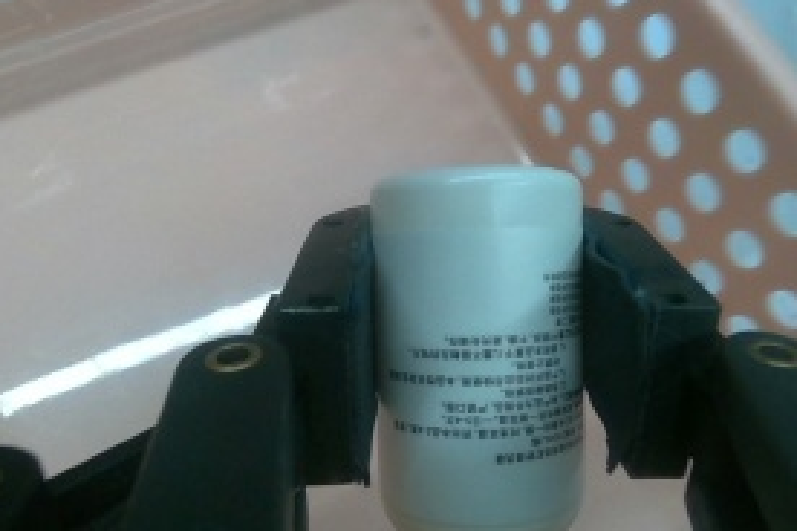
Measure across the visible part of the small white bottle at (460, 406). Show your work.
Actual size: about 2.6 cm
Opposite edges: (385, 406), (581, 406)
Size in the image = 581 - 385 = 196 px
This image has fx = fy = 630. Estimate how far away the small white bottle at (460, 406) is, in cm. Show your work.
Distance = focal length * actual size / size in the image = 630 * 2.6 / 196 = 8.4 cm
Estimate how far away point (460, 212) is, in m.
0.077
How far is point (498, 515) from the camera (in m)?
0.079
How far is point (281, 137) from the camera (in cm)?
18.9
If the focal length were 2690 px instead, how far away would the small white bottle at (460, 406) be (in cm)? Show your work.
Distance = focal length * actual size / size in the image = 2690 * 2.6 / 196 = 35.7 cm
